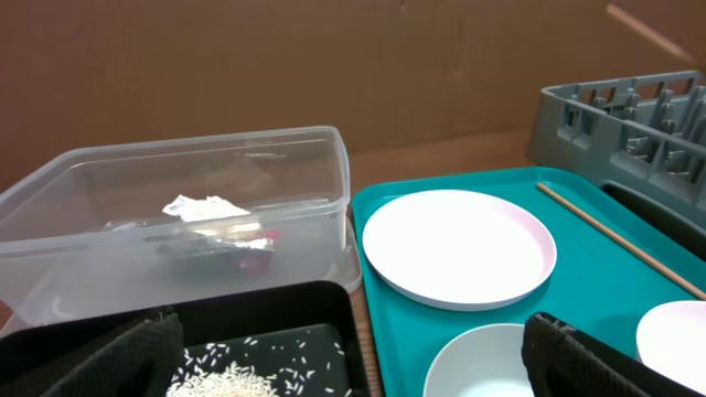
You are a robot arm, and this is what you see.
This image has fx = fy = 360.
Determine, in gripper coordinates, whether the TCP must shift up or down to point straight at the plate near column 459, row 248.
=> Down
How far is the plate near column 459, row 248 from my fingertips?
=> Approx. 298 millimetres
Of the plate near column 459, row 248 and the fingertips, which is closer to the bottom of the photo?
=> The fingertips
